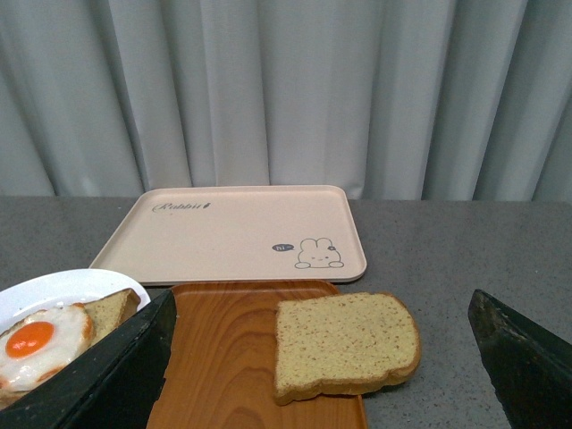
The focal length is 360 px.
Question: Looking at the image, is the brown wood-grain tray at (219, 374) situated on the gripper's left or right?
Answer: left

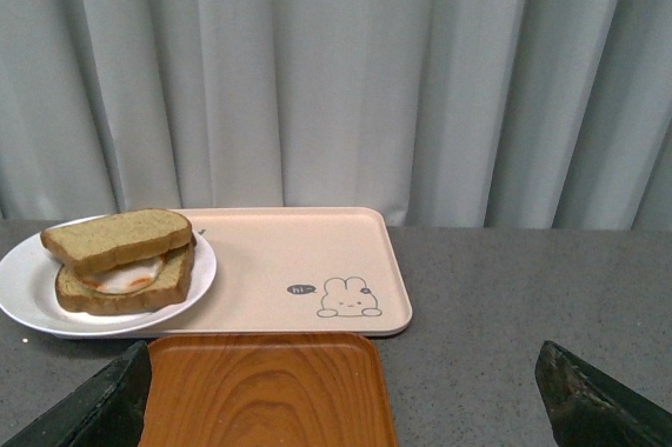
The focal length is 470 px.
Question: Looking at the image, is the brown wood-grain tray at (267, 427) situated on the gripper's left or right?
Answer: left

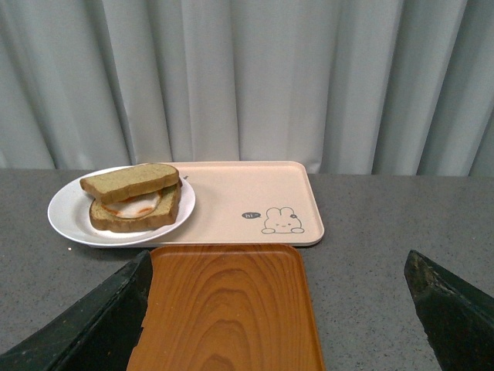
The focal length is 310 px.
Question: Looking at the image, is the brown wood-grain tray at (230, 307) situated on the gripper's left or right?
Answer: left

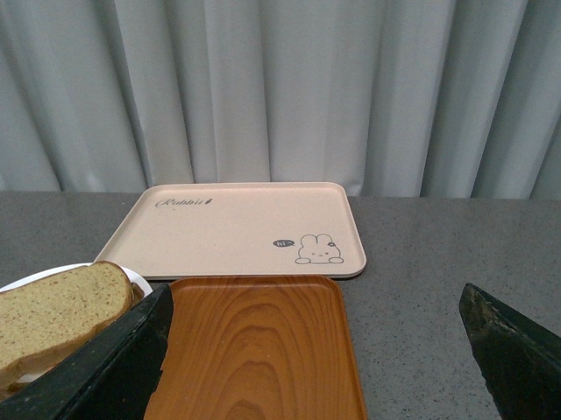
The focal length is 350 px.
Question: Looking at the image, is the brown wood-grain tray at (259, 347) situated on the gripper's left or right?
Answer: left

